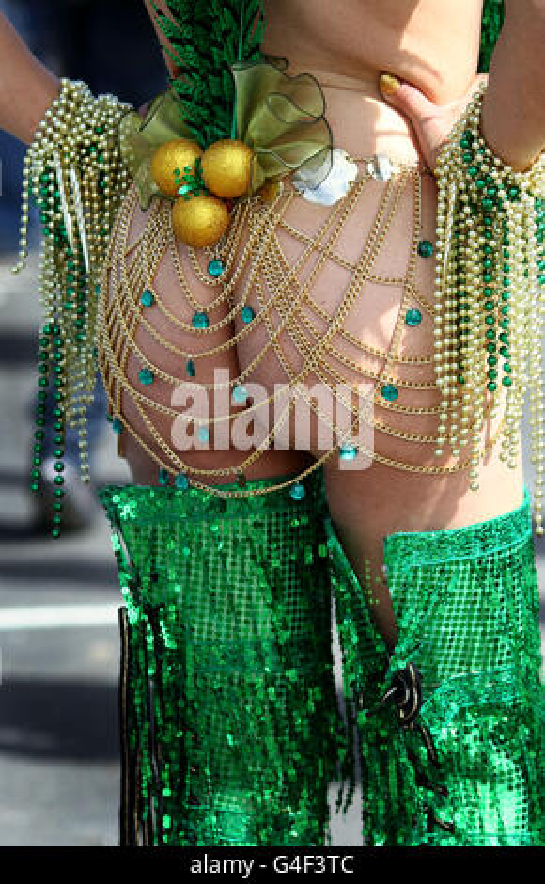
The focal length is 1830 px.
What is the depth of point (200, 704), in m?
1.71
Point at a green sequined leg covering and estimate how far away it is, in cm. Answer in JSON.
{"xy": [224, 668], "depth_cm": 169.4}
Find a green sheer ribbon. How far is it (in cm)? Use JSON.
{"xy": [258, 125], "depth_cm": 153.3}
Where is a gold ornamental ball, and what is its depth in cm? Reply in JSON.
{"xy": [228, 168], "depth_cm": 152.0}
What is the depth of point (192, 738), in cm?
173.0
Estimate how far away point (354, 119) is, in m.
1.54
